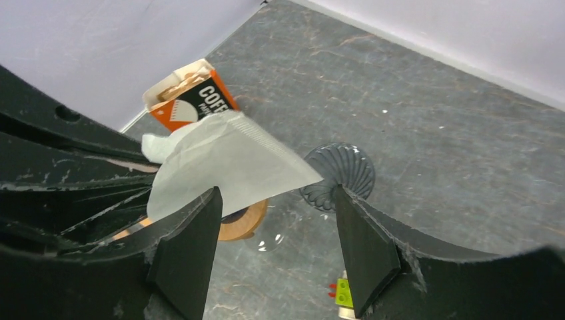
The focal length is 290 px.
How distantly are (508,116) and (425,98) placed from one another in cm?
12.8

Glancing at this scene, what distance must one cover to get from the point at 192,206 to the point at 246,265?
0.392 m

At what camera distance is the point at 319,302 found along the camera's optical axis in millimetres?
419

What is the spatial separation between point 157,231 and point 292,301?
39.4 cm

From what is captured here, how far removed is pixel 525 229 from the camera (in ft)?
1.277

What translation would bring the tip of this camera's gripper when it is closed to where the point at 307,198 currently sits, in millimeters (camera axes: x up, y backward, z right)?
(-37, -262, 39)

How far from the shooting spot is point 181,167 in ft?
0.461

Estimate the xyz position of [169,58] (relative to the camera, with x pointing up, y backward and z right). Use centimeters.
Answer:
(27.4, -76.6, -29.8)

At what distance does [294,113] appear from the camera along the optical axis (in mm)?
586

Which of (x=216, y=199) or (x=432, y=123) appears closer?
(x=216, y=199)

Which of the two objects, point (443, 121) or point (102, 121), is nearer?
point (443, 121)

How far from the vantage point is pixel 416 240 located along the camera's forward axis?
0.079m

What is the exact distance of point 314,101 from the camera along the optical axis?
586mm

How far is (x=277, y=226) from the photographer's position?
48.9 cm

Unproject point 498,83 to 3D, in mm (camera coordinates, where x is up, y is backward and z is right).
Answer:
(135, -493, 376)

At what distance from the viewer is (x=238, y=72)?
2.253 feet

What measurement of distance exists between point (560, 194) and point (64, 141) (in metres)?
0.555

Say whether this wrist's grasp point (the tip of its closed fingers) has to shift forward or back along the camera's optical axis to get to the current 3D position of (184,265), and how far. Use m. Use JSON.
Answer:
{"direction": "back", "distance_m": 0.057}

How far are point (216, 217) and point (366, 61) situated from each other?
55.4 cm

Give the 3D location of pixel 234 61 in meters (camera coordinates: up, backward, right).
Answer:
(0.244, -0.708, -0.114)

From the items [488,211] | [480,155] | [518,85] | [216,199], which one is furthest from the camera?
[518,85]

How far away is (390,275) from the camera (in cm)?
7.5

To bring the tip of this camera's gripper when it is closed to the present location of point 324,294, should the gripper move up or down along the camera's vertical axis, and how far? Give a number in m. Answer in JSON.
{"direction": "down", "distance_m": 0.179}

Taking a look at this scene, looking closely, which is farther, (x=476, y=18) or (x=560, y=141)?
(x=476, y=18)

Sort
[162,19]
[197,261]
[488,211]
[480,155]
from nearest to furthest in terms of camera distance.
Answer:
[197,261], [488,211], [480,155], [162,19]

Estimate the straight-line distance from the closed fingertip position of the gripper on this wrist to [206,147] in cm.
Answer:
4.3

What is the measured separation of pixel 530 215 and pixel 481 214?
0.191 ft
